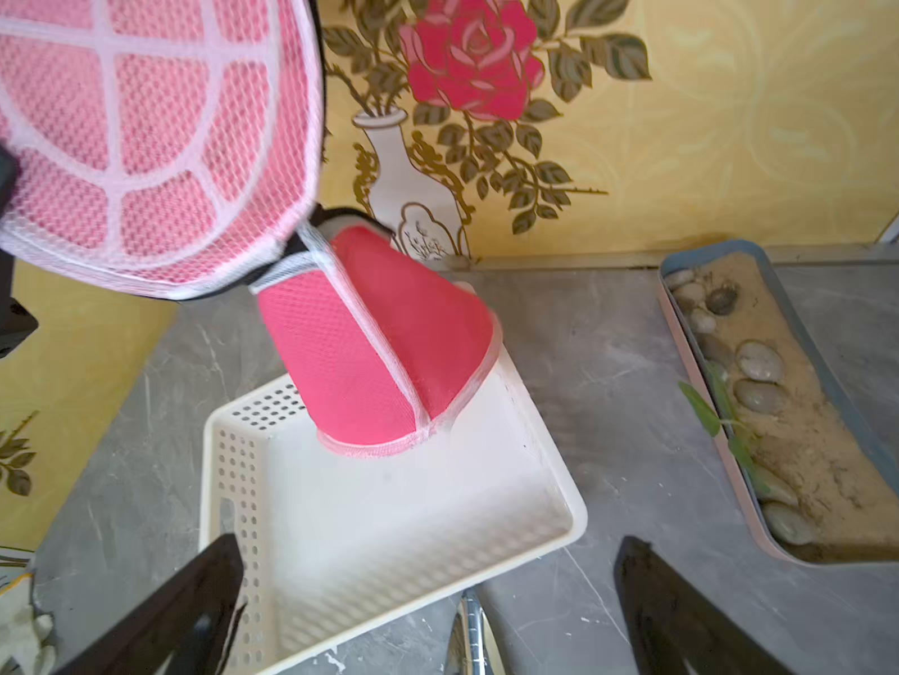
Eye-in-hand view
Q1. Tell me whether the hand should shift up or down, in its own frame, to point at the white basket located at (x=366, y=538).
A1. Down

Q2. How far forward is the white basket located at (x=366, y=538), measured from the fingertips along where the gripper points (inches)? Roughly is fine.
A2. 8 inches

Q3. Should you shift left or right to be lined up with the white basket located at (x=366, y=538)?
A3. Left

